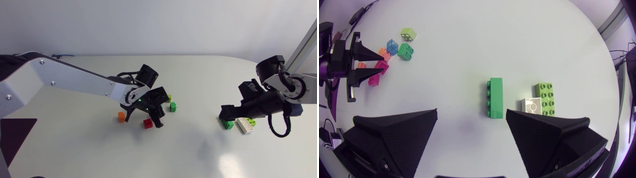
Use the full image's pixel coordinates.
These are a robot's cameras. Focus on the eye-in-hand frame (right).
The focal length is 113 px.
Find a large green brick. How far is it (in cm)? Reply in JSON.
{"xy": [495, 97], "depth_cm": 16.5}
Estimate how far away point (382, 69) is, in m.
0.197
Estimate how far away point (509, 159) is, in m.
0.163
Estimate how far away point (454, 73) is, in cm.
21.4
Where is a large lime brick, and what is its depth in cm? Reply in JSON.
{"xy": [547, 96], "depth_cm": 16.8}
